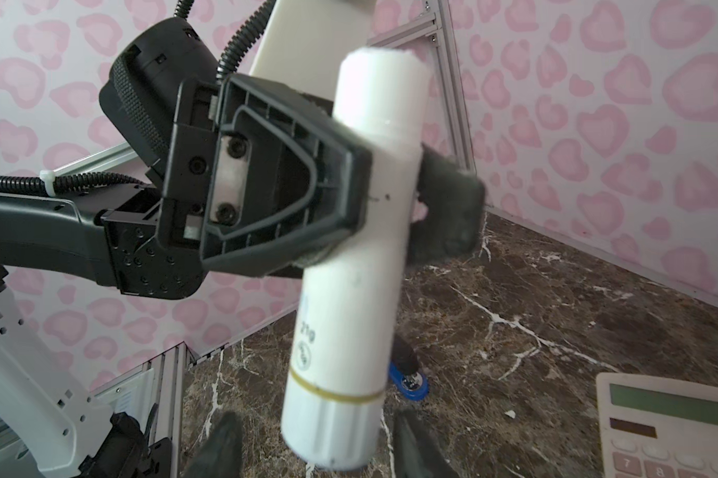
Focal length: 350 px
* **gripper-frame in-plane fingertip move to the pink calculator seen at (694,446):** right 33.9 cm, then down 23.3 cm
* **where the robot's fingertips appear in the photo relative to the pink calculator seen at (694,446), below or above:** above
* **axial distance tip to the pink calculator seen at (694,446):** 12.0 cm
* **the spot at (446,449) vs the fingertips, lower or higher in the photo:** lower
